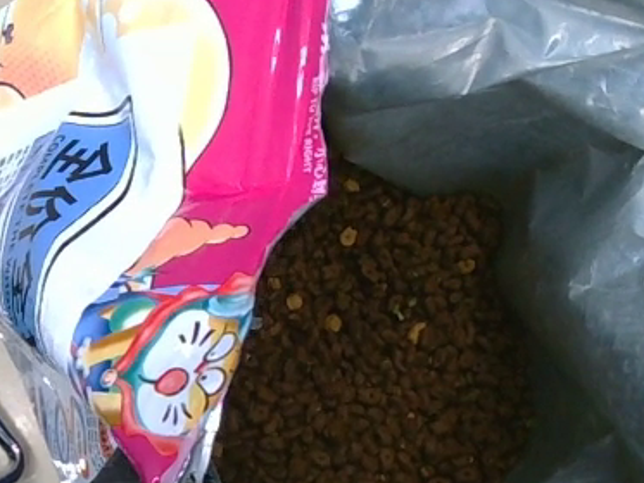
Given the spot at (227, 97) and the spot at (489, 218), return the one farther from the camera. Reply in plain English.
Between the spot at (227, 97) and the spot at (489, 218), the greater distance from the camera belongs to the spot at (489, 218).
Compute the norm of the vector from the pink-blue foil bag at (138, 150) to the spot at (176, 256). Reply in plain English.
The segment joining the pink-blue foil bag at (138, 150) and the spot at (176, 256) has a length of 22 millimeters.
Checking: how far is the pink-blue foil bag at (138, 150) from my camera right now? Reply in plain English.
The distance from the camera to the pink-blue foil bag at (138, 150) is 131 millimeters.
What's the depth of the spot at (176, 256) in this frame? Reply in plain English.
The spot at (176, 256) sits 123 millimeters from the camera.
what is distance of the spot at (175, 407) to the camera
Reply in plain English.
The distance from the camera to the spot at (175, 407) comes out to 108 millimeters.
